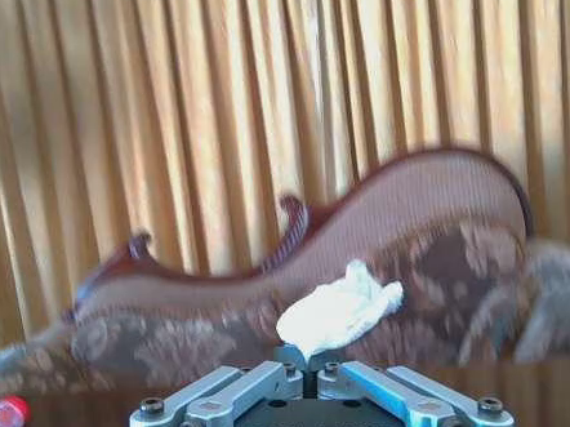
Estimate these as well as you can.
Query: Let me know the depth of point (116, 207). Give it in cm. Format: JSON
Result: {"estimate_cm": 241.2}
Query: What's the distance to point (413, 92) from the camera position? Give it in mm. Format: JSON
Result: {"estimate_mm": 2276}
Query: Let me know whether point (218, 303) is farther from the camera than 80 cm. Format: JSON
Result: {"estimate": true}
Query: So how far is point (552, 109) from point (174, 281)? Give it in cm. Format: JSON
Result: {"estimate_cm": 175.9}
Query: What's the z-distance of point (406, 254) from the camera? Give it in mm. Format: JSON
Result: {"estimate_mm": 1499}
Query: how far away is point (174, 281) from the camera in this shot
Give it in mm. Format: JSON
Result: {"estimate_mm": 1831}
